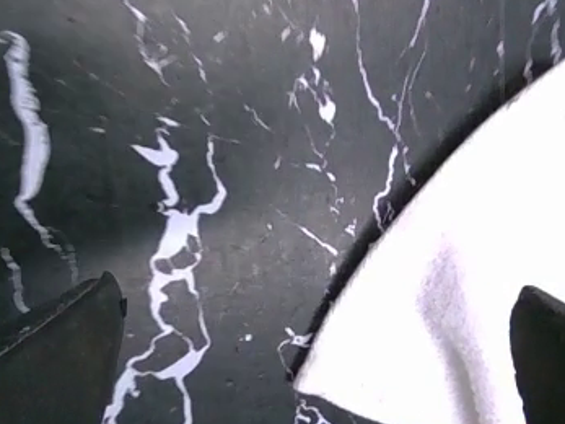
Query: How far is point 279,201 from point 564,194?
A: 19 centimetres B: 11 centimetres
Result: B
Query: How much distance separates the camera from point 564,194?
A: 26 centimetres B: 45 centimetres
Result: A
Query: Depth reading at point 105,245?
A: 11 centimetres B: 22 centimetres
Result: B
